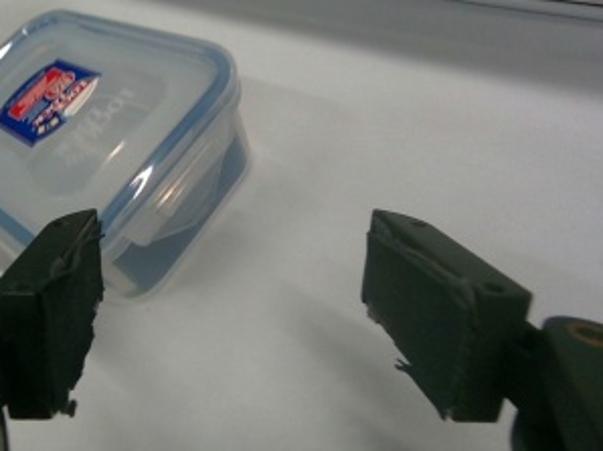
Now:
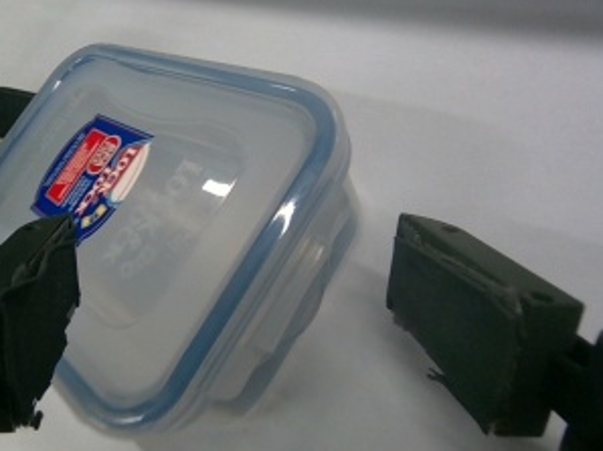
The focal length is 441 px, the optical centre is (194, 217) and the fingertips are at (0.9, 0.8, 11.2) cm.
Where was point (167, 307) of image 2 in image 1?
[101, 182]
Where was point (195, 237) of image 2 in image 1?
[123, 139]
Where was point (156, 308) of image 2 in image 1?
[93, 183]
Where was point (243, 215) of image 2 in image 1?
[160, 124]
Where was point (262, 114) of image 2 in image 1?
[183, 63]
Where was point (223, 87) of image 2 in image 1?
[159, 44]
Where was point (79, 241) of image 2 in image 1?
[35, 143]
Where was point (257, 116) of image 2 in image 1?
[180, 64]
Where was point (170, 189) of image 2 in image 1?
[110, 108]
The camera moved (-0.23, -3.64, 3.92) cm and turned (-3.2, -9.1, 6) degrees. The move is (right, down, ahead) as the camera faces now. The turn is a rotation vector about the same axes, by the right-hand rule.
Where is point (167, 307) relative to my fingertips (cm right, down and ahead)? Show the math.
Match in image 1: (101, 182)
Lens distortion: small
Corrected for the turn = (101, 182) rotated by (3.2, 9.1, -6) degrees = (168, 164)
Shift in y = 164 - 307 = -143 px
Pixels from centre = 164 - 217 = -53 px
Depth = (focal length · move down - pixels from centre · move ahead) / shift = (441 · (-3.64) - (-53) · 3.92) / (-143) = (-1605.24 - (-207.76)) / (-143) = -1397.48 / (-143) = 9.8 cm
Right of the camera = (x - centre x) · depth / focal length = (167 - 194) · 9.8 / 441 = -0.6 cm
Down from the camera = (y - centre y) · depth / focal length = (307 - 217) · 9.8 / 441 = 2.0 cm
From the fingertips = (right, down, depth) - fingertips = (-0.6, 2.0, 9.8) - (0.9, 0.8, 11.2) = (-1.5, 1.2, -1.4) cm
Between the fingers? yes
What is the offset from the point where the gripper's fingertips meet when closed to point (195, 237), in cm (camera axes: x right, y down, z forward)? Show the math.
Match in image 1: (123, 139)
Lens distortion: small
Corrected for the turn = (123, 139) rotated by (3.2, 9.1, -6) degrees = (184, 119)
Shift in y = 119 - 237 = -118 px
Pixels from centre = 119 - 217 = -98 px
Depth = (focal length · move down - pixels from centre · move ahead) / shift = (441 · (-3.64) - (-98) · 3.92) / (-118) = (-1605.24 - (-384.16)) / (-118) = -1221.08 / (-118) = 10.3 cm
Right of the camera = (x - centre x) · depth / focal length = (195 - 194) · 10.3 / 441 = 0.0 cm
Down from the camera = (y - centre y) · depth / focal length = (237 - 217) · 10.3 / 441 = 0.5 cm
From the fingertips = (right, down, depth) - fingertips = (0.0, 0.5, 10.3) - (0.9, 0.8, 11.2) = (-0.9, -0.3, -0.9) cm
Between the fingers? yes
